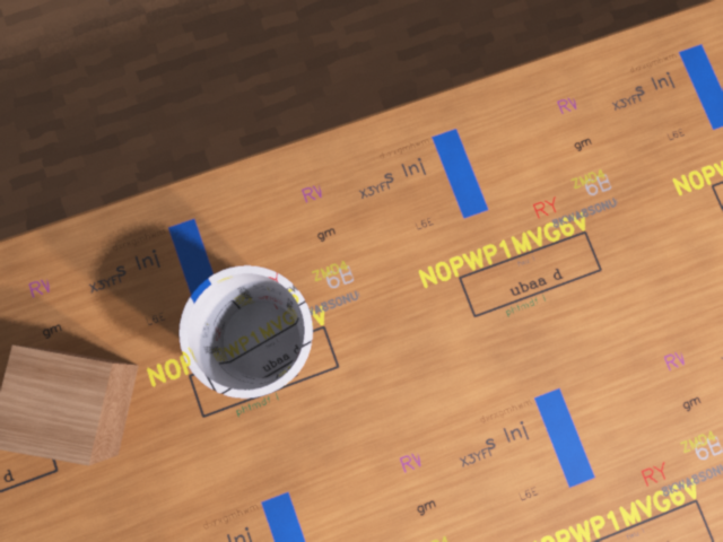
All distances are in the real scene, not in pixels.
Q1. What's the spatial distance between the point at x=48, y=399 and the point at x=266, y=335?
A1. 111 mm.

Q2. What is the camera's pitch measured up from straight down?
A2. 9°.

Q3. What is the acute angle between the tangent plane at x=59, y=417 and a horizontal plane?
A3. 0°.

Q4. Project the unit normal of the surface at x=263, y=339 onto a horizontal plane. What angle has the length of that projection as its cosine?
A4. 90°.

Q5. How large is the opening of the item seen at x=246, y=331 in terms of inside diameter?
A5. 52 mm.

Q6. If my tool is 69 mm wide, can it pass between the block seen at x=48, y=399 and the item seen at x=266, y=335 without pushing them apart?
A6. No.

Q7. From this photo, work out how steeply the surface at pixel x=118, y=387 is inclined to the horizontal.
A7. 90°.

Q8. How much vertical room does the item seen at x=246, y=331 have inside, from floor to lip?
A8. 72 mm.

